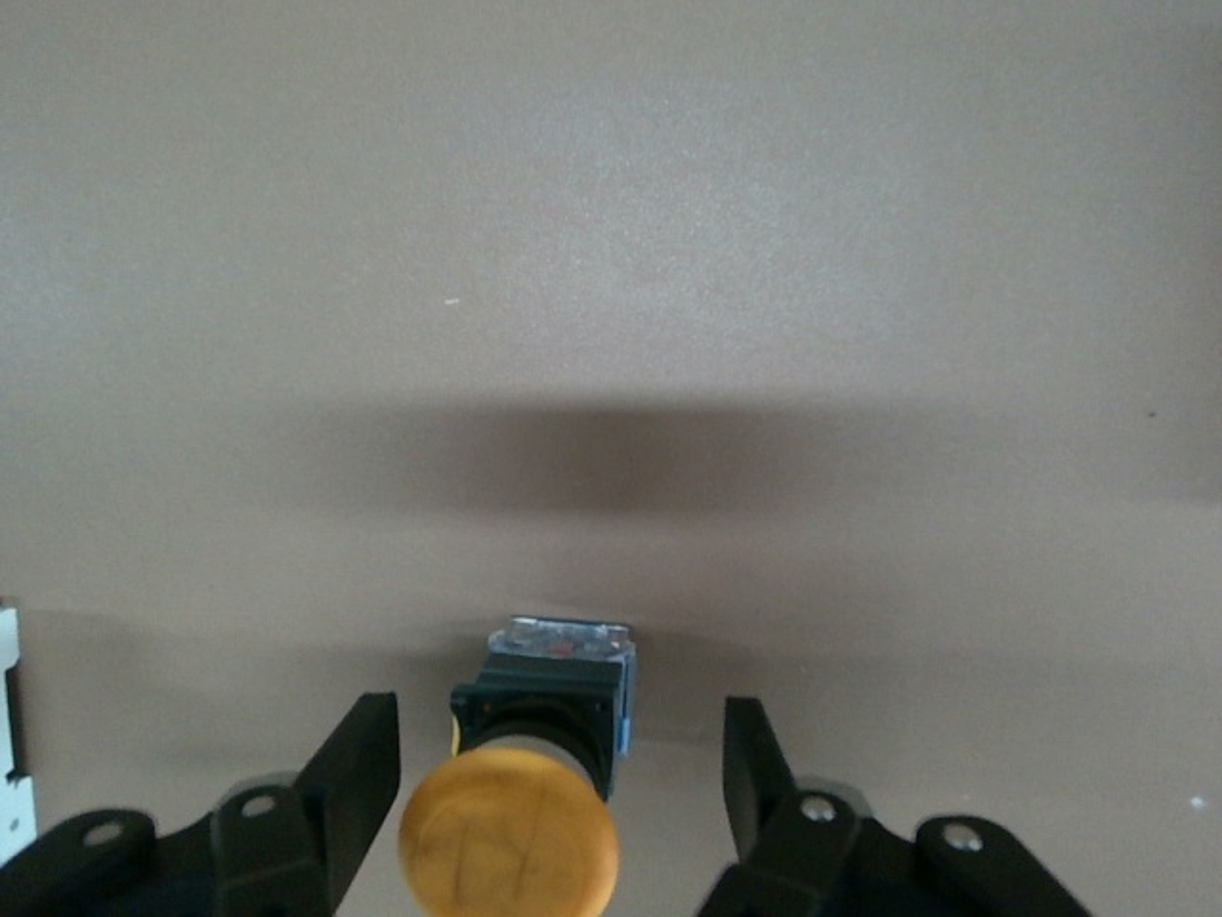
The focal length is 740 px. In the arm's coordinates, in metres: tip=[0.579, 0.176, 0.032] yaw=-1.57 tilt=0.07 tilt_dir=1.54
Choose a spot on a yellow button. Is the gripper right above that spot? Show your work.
Yellow button: pixel (510, 833)
Going straight down, the gripper lands at: (567, 730)
Offset right in the image ≈ -0.005 m
Offset up in the image ≈ 0.001 m
Image right, in the arm's axes = (cos(yaw), sin(yaw)) = (cos(-1.57), sin(-1.57)) = (0.001, -1.000)
Image up, in the arm's axes = (-sin(yaw), cos(yaw)) = (1.000, 0.001)
Move = offset right · image right + offset up · image up = -0.005 · (0.001, -1.000) + 0.001 · (1.000, 0.001) = (0.001, 0.005) m
New position = tip + move = (0.579, 0.176) + (0.001, 0.005) = (0.580, 0.181) m
Length of the move = √(0.001² + 0.005²) = 0.005 m
Lined up (within 0.02 m)? 0.005 < 0.02, so yes
